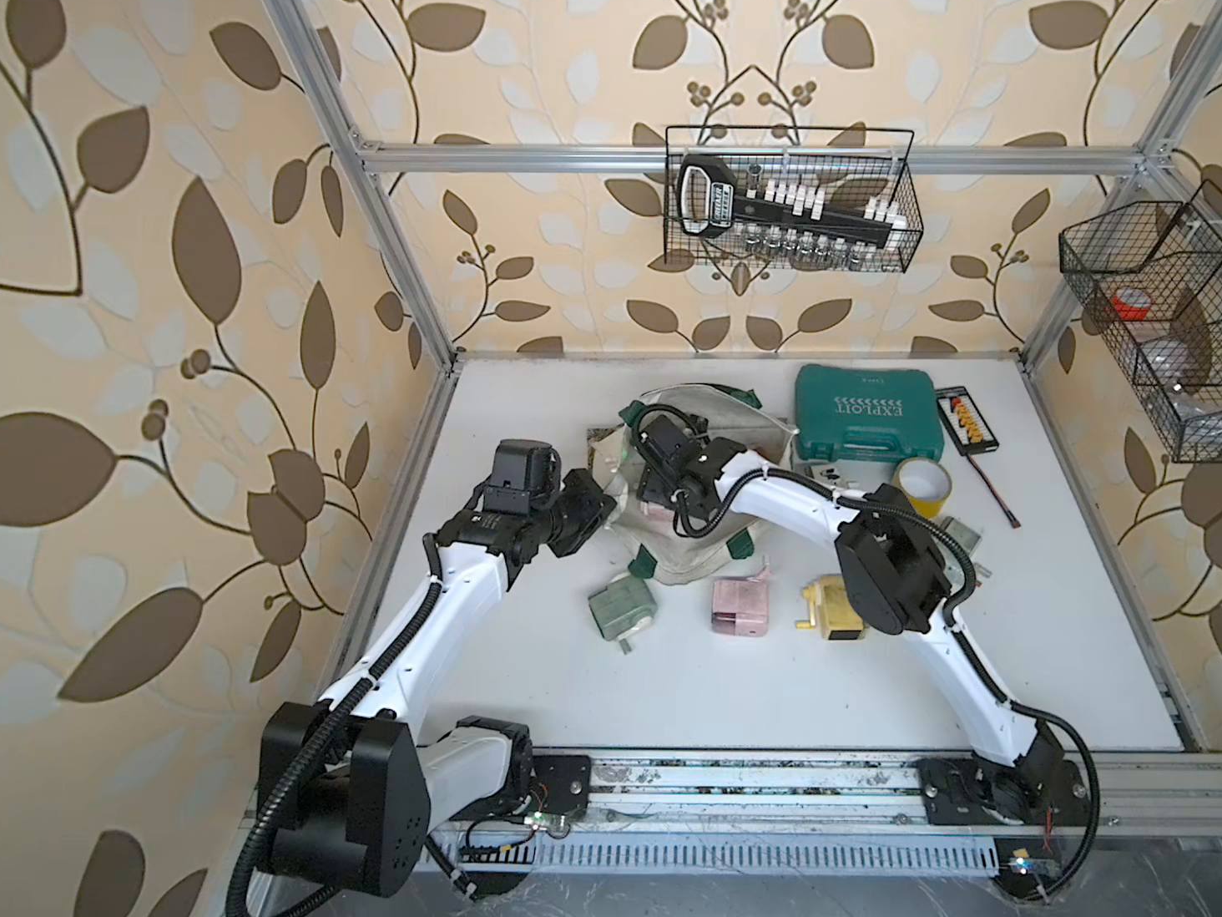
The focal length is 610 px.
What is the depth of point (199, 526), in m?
0.68
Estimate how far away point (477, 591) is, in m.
0.54
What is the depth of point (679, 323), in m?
1.20
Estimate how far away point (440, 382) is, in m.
1.25
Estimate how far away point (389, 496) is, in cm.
107.8
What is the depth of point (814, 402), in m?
1.09
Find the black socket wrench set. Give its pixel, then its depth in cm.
(762, 217), 86.9 cm
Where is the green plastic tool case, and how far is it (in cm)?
(850, 414), 106.7 cm
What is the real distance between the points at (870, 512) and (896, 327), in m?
0.67
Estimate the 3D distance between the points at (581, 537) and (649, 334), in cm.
55.8
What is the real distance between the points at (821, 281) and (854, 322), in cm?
11.9
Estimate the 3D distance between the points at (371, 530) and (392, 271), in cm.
44.7
